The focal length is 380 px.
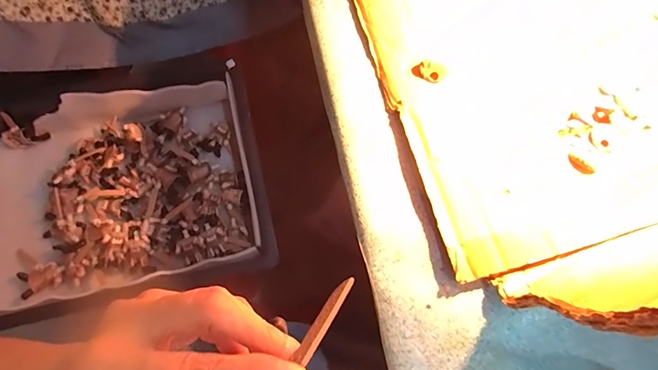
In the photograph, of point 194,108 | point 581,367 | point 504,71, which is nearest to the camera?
point 581,367

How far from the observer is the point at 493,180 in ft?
0.949

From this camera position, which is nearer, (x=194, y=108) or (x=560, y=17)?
(x=560, y=17)

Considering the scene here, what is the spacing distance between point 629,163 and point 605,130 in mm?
32

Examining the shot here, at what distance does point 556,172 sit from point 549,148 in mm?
20

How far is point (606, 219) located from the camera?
0.936ft

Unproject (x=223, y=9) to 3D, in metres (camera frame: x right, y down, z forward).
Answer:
(-0.177, -0.296, 0.640)

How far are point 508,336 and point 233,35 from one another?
1.940 ft

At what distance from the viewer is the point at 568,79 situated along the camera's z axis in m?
0.317

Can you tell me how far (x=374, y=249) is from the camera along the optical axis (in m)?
0.284

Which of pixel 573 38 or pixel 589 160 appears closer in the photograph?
pixel 589 160

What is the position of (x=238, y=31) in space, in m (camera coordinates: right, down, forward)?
(-0.152, -0.256, 0.634)

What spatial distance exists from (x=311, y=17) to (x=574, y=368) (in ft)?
1.108

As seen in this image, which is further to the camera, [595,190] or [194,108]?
[194,108]

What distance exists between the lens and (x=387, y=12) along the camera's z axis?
0.321 meters

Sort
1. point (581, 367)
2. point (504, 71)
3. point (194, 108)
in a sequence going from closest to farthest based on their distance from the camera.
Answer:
point (581, 367) → point (504, 71) → point (194, 108)

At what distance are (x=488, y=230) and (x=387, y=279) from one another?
0.082m

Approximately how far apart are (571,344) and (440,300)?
97 millimetres

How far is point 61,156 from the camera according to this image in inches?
23.29

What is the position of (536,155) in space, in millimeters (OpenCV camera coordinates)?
(161, -23, 295)

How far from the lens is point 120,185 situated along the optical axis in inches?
21.53

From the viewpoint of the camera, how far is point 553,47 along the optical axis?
1.060 ft

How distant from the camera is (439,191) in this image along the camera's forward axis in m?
0.286
